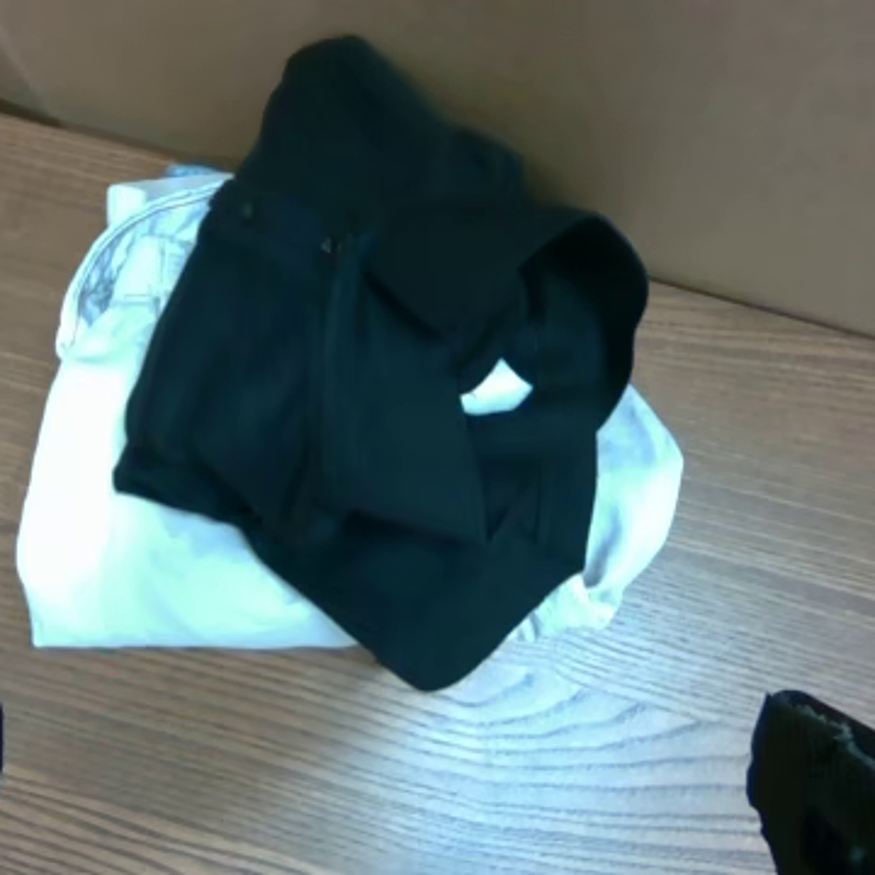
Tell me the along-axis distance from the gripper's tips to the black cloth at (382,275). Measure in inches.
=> about 10.2 in
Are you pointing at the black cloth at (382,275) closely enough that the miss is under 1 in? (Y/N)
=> Y
